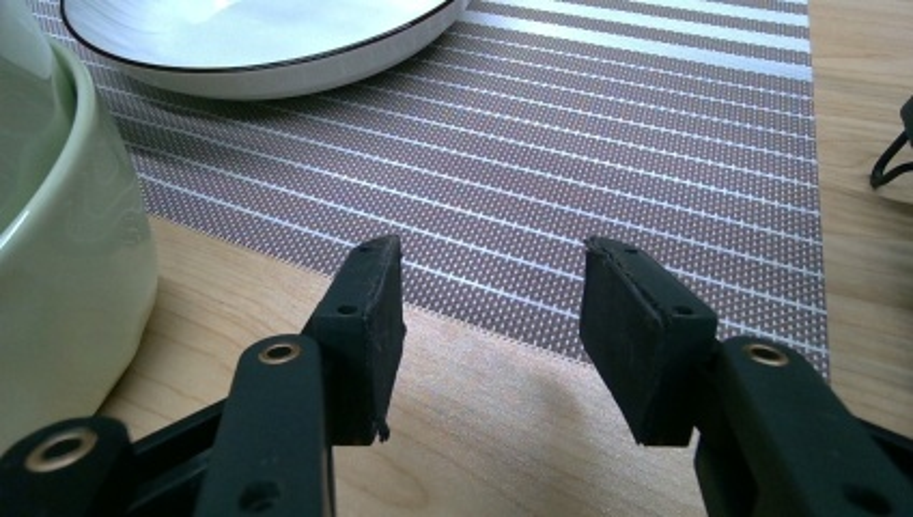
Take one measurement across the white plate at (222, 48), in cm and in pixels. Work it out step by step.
Physical span ≈ 11.6 cm
Edges: (91, 49), (420, 49)
Span in pixels = 420 - 91 = 329 px
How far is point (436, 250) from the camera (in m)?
0.15
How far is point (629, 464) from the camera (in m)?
0.11
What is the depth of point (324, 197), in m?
0.16
